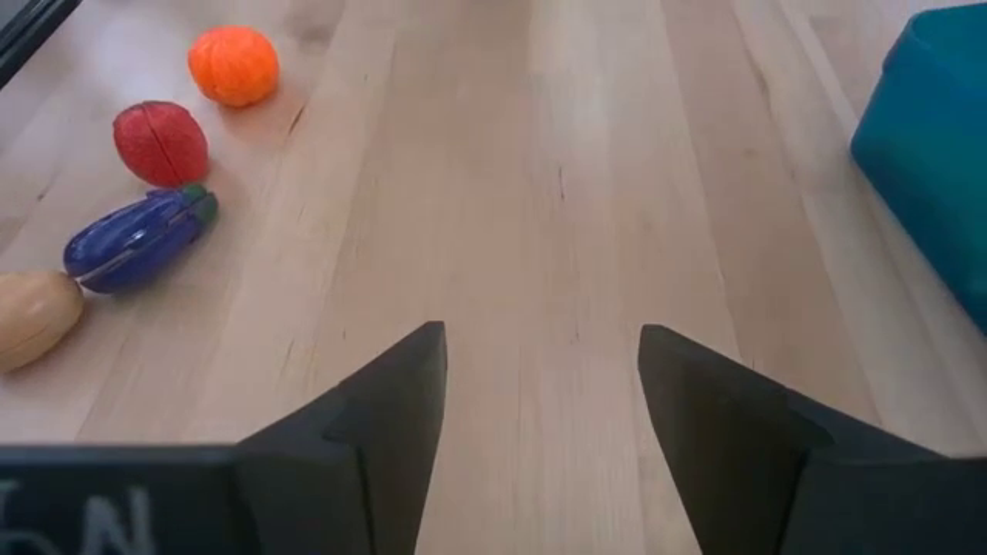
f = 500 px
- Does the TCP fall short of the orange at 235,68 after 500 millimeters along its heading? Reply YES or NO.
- NO
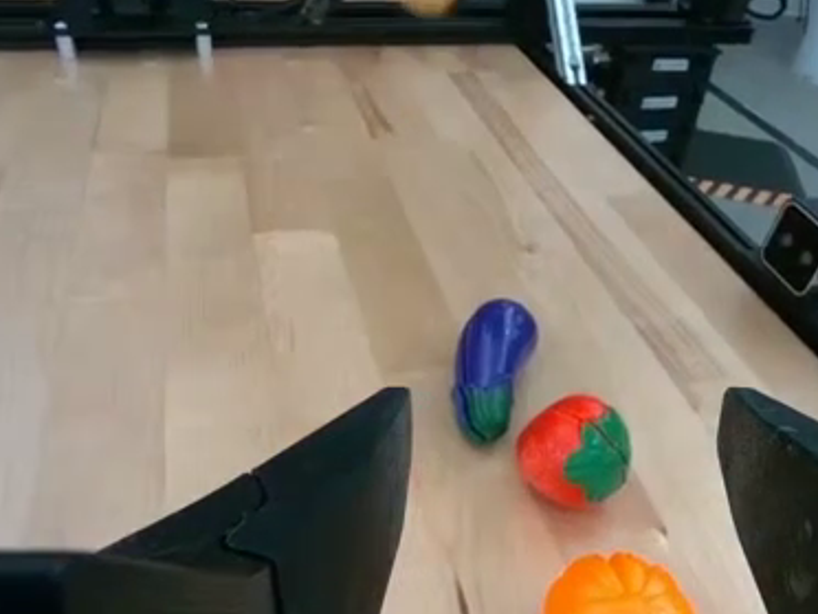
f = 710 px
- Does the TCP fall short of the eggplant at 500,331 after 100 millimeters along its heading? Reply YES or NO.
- YES
